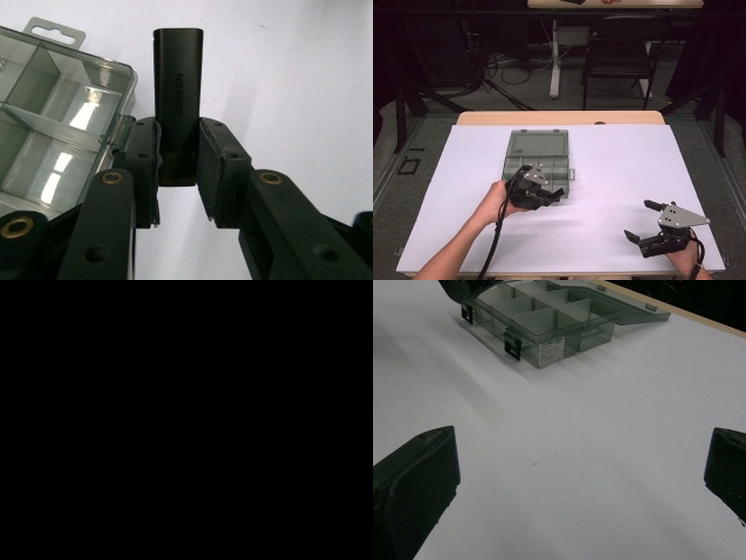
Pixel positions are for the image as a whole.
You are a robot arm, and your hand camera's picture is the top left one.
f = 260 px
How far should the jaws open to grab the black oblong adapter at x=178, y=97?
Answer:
1.6 cm wide.
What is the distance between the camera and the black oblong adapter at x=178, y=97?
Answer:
I'd say 9.1 cm.
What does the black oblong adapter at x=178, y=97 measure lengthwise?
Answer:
5.9 cm.
